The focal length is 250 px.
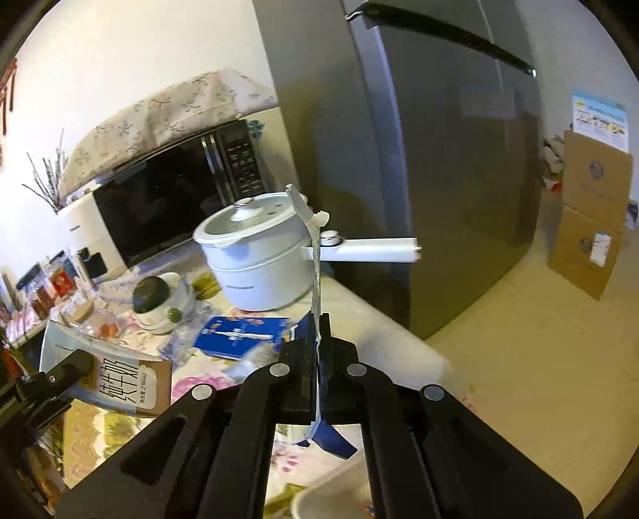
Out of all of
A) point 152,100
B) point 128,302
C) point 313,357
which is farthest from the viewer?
point 128,302

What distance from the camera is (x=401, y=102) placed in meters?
0.313

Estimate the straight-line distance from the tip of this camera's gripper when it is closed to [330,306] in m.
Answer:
0.335

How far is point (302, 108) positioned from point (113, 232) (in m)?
0.621

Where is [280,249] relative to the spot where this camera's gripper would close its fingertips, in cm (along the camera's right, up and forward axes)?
(-6.8, 5.6, 29.3)

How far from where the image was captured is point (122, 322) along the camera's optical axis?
0.524 m

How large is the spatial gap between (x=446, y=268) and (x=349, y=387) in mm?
543

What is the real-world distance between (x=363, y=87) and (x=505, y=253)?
728mm

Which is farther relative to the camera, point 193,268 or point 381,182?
point 193,268

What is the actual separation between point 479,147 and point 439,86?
185mm

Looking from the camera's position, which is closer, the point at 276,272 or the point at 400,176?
the point at 400,176

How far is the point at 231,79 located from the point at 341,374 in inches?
23.98

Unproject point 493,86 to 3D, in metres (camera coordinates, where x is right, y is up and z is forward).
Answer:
(0.427, 0.430, 0.372)

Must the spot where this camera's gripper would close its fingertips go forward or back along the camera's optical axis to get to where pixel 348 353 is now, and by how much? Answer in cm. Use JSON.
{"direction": "back", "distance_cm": 3.9}

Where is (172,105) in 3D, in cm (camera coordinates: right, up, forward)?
(-33.5, 35.5, 40.3)

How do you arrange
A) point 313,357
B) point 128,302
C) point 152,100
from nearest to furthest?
point 313,357
point 152,100
point 128,302

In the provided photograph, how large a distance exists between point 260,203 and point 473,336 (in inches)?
28.03

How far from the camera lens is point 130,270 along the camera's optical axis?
1.913 ft

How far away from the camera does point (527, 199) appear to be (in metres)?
0.648

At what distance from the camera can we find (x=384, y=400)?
61 millimetres

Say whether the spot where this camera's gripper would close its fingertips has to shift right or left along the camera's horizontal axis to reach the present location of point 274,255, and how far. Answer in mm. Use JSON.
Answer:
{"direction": "left", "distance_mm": 79}

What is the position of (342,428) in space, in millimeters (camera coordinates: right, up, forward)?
(28, -209, 256)

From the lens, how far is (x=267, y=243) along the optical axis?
0.406 metres

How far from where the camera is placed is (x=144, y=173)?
0.454 m

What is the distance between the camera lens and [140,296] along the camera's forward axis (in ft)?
1.469

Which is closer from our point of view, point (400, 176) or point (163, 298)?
point (400, 176)

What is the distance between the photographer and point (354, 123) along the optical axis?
0.430 metres
